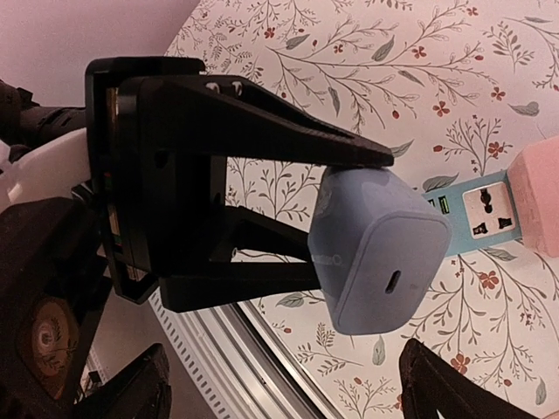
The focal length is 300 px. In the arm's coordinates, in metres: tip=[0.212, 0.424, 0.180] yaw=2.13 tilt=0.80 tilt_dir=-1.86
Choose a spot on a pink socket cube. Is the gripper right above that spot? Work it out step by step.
Pink socket cube: pixel (533, 172)
Going straight down, the gripper lands at: (397, 291)
Gap right in the image: about 0.099 m
Gap up in the image: about 0.070 m
Image right, in the arm's axes = (cos(yaw), sin(yaw)) = (cos(2.13), sin(2.13)) = (-0.531, 0.848)
Image up, in the arm's axes = (-sin(yaw), cos(yaw)) = (-0.848, -0.531)
Move = gap right * image right + gap up * image up = 0.099 * (-0.531, 0.848) + 0.070 * (-0.848, -0.531) = (-0.112, 0.047) m
Target = tip + move = (0.212, 0.424) + (-0.112, 0.047) = (0.100, 0.471) m
Length of the move = sqrt((-0.112)^2 + 0.047^2) = 0.121 m
Lined up (within 0.02 m)? 0.121 >= 0.02, so no
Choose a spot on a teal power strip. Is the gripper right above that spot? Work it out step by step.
Teal power strip: pixel (478, 226)
Going straight down, the gripper lands at: (397, 291)
Gap right in the image: about 0.069 m
Gap up in the image: about 0.049 m
Image right, in the arm's axes = (cos(yaw), sin(yaw)) = (cos(2.13), sin(2.13)) = (-0.531, 0.848)
Image up, in the arm's axes = (-sin(yaw), cos(yaw)) = (-0.848, -0.531)
Move = gap right * image right + gap up * image up = 0.069 * (-0.531, 0.848) + 0.049 * (-0.848, -0.531) = (-0.078, 0.032) m
Target = tip + move = (0.212, 0.424) + (-0.078, 0.032) = (0.134, 0.456) m
Length of the move = sqrt((-0.078)^2 + 0.032^2) = 0.084 m
Lined up (within 0.02 m)? 0.084 >= 0.02, so no
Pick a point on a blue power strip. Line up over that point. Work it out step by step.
Blue power strip: pixel (447, 200)
Going straight down, the gripper lands at: (397, 291)
Gap right in the image: about 0.048 m
Gap up in the image: about 0.069 m
Image right, in the arm's axes = (cos(yaw), sin(yaw)) = (cos(2.13), sin(2.13)) = (-0.531, 0.848)
Image up, in the arm's axes = (-sin(yaw), cos(yaw)) = (-0.848, -0.531)
Move = gap right * image right + gap up * image up = 0.048 * (-0.531, 0.848) + 0.069 * (-0.848, -0.531) = (-0.084, 0.004) m
Target = tip + move = (0.212, 0.424) + (-0.084, 0.004) = (0.128, 0.428) m
Length of the move = sqrt((-0.084)^2 + 0.004^2) = 0.084 m
Lined up before moving (within 0.02 m)? 0.084 >= 0.02, so no
